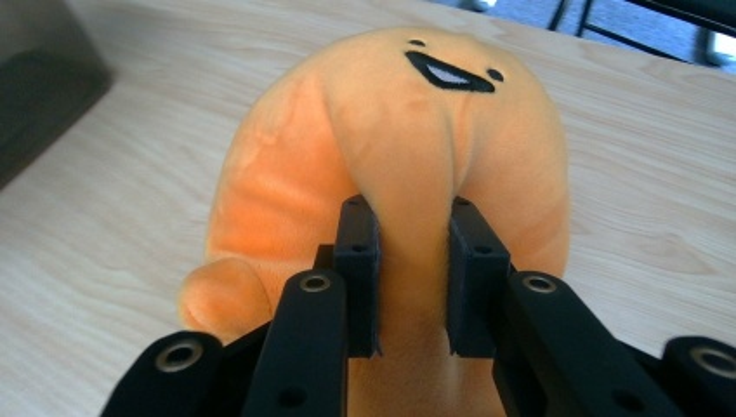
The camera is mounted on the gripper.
* **distance camera to the soft toy near [389, 164]:** 10.0 cm
* **sensor-to-spot at pixel [575, 277] distance:** 22.0 cm
* **the spot at pixel [698, 103] distance from viewpoint:** 28.4 cm
* **lens-to-spot at pixel [518, 172] distance:** 13.1 cm
* **estimated depth of the spot at pixel [216, 25]:** 36.3 cm
* **spatial distance the spot at pixel [575, 277] to the soft toy near [389, 164]:** 17.5 cm
* **camera depth of the spot at pixel [683, 357]:** 5.6 cm
